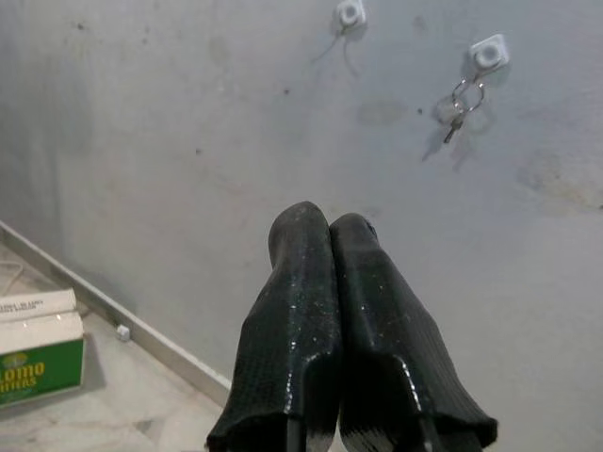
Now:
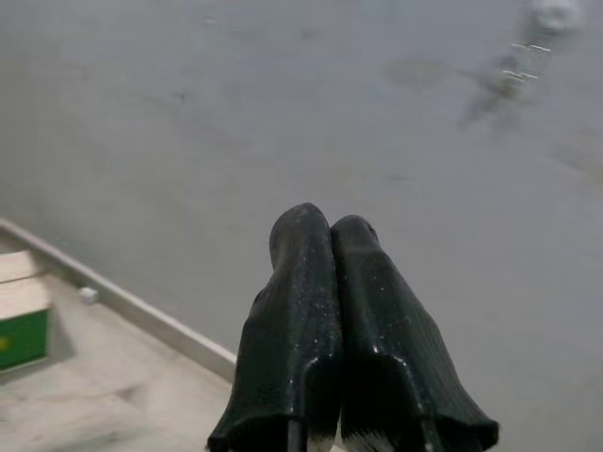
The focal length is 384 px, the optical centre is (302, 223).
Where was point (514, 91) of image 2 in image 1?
[467, 124]
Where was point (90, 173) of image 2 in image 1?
[126, 221]
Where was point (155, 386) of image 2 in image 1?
[171, 420]
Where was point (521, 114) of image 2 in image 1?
[476, 144]
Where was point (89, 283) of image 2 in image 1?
[123, 321]
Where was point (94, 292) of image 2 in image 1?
[127, 329]
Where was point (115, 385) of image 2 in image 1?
[135, 417]
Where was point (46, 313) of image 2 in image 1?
[83, 345]
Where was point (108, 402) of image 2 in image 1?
[127, 432]
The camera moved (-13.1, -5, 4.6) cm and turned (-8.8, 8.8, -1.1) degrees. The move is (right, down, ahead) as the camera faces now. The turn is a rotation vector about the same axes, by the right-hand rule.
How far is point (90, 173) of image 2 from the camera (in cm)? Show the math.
Same point in image 1: (126, 221)
Lens distortion: small
Corrected for the turn = (126, 221) rotated by (8.8, -8.8, 1.1) degrees = (46, 154)
Disparity in x = 46 - 90 = -44 px
Pixels from centre = 46 - 302 = -256 px
Depth = (focal length * move right - pixels from centre * move ahead) / disparity = (384 * (-13.1) - (-256) * 4.6) / (-44) = (-5030.4 - (-1177.6)) / (-44) = -3852.8 / (-44) = 87.6 cm
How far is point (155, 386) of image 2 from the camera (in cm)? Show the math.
Same point in image 1: (171, 420)
Lens distortion: small
Corrected for the turn = (171, 420) rotated by (8.8, -8.8, 1.1) degrees = (109, 357)
Disparity in x = 109 - 155 = -46 px
Pixels from centre = 109 - 302 = -193 px
Depth = (focal length * move right - pixels from centre * move ahead) / disparity = (384 * (-13.1) - (-193) * 4.6) / (-46) = (-5030.4 - (-887.8)) / (-46) = -4142.6 / (-46) = 90.1 cm
